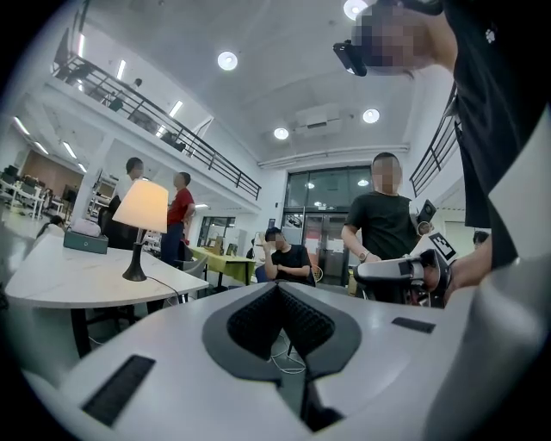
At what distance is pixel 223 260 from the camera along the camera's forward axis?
1454 millimetres

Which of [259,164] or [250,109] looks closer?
[250,109]

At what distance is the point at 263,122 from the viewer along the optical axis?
3.923 meters

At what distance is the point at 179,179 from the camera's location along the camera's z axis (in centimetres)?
156.0

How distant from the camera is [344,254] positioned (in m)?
3.918

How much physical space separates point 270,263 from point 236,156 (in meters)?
4.503

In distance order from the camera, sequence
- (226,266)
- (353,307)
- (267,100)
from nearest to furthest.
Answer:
(353,307), (226,266), (267,100)

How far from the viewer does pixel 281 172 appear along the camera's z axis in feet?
17.740

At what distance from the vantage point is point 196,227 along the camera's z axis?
225.29 inches

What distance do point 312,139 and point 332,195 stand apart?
2242 millimetres

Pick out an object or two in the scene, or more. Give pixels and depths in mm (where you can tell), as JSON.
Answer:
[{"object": "green box", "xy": [84, 242]}, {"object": "white table", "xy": [78, 280]}, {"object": "seated person", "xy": [289, 259], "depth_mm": 1357}, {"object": "lamp", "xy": [141, 206]}]

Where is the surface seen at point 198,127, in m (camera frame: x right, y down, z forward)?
(-2.653, -3.178, 3.530)

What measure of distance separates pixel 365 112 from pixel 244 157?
4.452 meters

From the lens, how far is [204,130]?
10.985ft

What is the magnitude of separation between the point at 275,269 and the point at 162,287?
1052 millimetres

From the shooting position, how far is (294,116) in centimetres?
359.1

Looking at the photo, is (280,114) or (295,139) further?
(295,139)

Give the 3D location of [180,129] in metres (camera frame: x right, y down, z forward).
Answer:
(-2.626, -2.503, 2.678)
